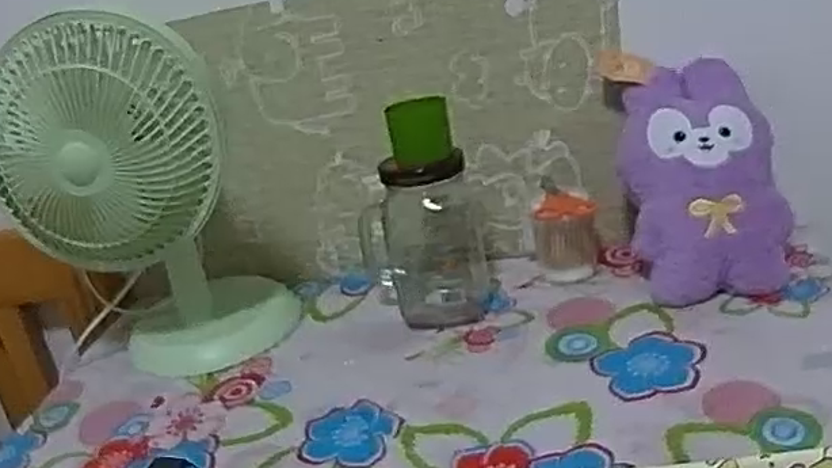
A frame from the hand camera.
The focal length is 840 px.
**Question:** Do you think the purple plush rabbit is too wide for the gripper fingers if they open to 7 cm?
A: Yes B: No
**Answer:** A

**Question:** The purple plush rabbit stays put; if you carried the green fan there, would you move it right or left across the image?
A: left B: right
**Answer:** B

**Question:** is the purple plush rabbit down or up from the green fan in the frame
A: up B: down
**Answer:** B

